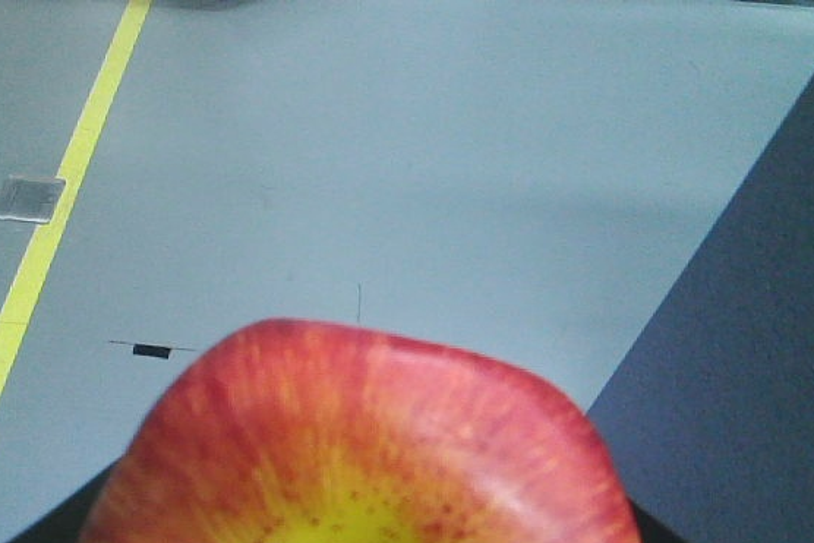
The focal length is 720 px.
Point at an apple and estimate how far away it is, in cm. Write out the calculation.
Pixel: (360, 512)
Endpoints: (92, 510), (630, 510)
Apparent span = 630 - 92 = 538 px
Physical span ~ 6.8 cm
Distance from the camera = focal length * physical span / apparent span = 720 * 6.8 / 538 = 9.1 cm
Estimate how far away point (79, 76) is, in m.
1.63
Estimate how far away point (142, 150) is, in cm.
151.0
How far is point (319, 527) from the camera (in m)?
0.09
